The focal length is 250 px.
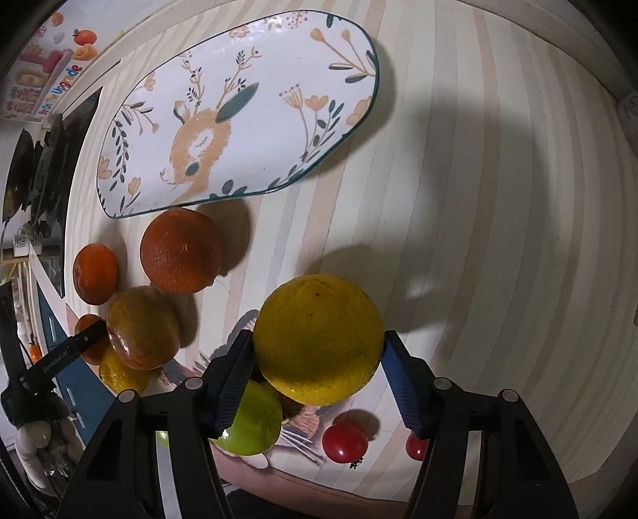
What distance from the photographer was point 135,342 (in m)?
0.134

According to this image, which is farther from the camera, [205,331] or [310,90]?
[205,331]

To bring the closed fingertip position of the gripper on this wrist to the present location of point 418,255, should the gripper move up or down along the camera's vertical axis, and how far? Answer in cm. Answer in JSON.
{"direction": "up", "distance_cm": 4.6}

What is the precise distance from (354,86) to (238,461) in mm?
317

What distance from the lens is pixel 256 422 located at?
0.393 ft

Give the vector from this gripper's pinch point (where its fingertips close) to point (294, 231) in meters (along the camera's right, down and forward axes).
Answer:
(-0.015, -0.061, 0.017)

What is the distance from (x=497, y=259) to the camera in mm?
117

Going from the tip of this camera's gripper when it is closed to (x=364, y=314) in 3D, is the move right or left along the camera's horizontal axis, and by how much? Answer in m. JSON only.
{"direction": "right", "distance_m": 0.018}

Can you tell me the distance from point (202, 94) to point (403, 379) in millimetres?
236

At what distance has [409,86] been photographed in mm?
118

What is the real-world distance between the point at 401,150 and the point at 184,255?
13.7 centimetres

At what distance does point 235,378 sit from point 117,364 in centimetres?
17.4

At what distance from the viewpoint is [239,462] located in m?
0.182

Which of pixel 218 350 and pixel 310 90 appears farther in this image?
pixel 218 350

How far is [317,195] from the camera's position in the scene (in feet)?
0.463

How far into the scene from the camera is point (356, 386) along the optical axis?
0.317ft

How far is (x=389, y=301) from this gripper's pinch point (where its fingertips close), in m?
0.045

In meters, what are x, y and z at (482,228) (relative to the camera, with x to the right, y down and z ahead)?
(0.095, -0.025, 0.118)

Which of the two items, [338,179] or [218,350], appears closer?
[338,179]

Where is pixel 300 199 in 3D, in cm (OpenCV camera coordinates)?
(-1.0, -4.3, 14.4)

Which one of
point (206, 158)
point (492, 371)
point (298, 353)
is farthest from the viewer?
point (206, 158)

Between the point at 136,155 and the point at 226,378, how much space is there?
0.753 ft

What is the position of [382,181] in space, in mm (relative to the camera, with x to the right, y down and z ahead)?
(37, -51, 131)

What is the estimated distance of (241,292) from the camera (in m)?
0.160

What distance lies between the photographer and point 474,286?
122mm

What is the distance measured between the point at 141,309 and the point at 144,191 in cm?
10.1

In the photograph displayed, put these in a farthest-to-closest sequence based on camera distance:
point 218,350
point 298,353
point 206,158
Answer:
point 218,350
point 206,158
point 298,353
